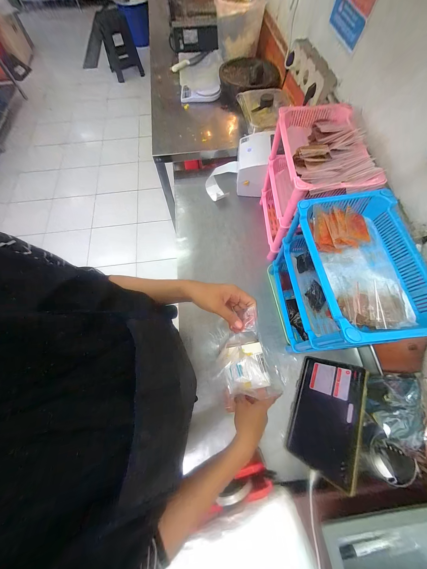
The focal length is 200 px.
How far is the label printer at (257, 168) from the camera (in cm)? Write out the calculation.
Endpoints: (258, 132), (246, 197)
Actual span ~ 28.0 cm
Apparent span = sqrt((258 - 246)**2 + (197 - 132)**2) = 66 px
Distance = focal length * actual span / apparent span = 200 * 28.0 / 66 = 84.8 cm
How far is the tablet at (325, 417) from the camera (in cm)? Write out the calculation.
Endpoints: (347, 364), (334, 487)
Actual span ~ 31.5 cm
Apparent span = sqrt((347 - 334)**2 + (487 - 364)**2) = 124 px
Distance = focal length * actual span / apparent span = 200 * 31.5 / 124 = 50.8 cm
